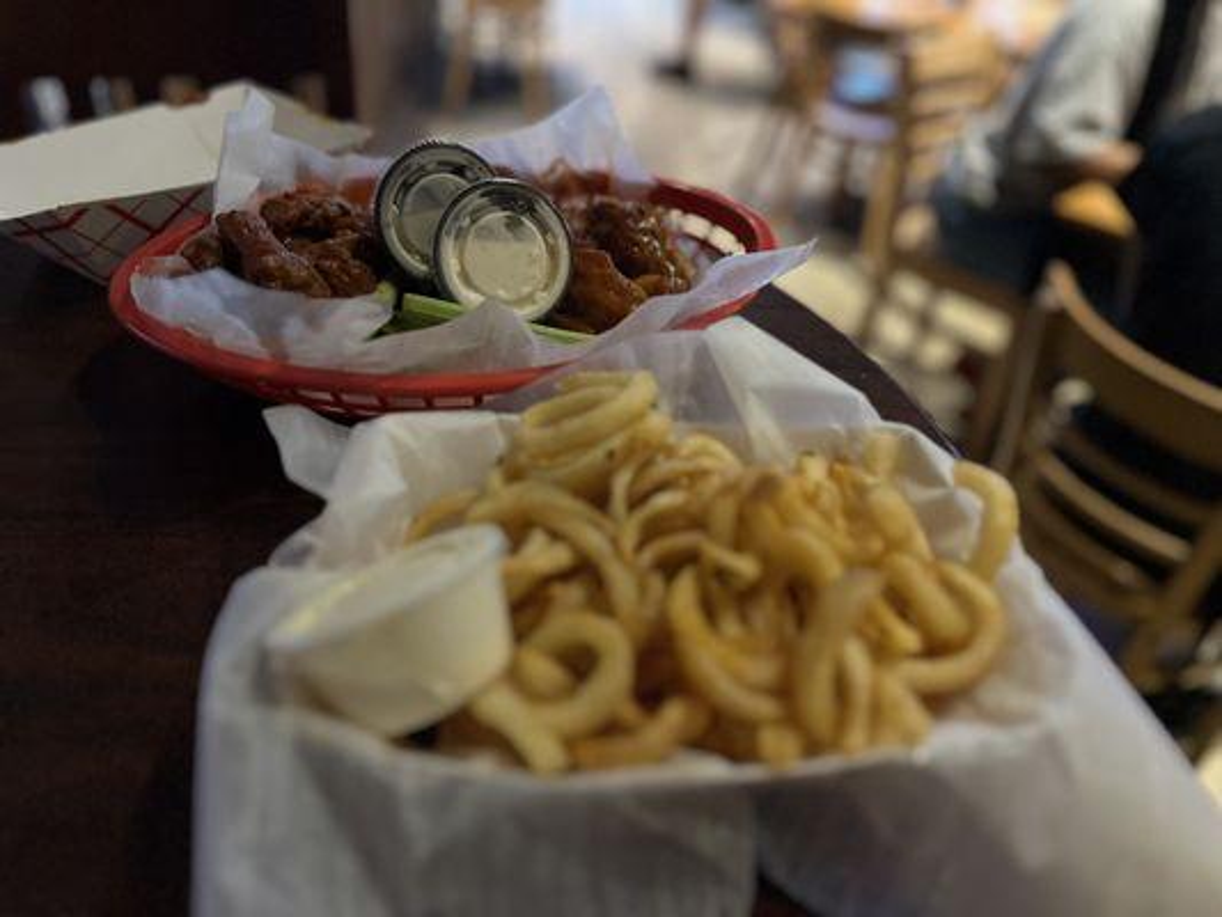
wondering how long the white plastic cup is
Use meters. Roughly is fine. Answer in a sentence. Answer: The overall length of the white plastic cup works out to 0.06 m.
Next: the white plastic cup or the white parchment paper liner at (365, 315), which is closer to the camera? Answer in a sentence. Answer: Of the two, the white plastic cup and the white parchment paper liner at (365, 315), the one nearest the camera is the white plastic cup.
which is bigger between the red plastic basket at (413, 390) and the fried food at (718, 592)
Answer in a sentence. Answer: If the red plastic basket at (413, 390) and the fried food at (718, 592) were placed side by side, the bigger would be the red plastic basket.
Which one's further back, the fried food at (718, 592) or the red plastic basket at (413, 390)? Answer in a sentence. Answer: Between the red plastic basket at (413, 390) and the fried food at (718, 592), the one that lies farther from the camera is the red plastic basket.
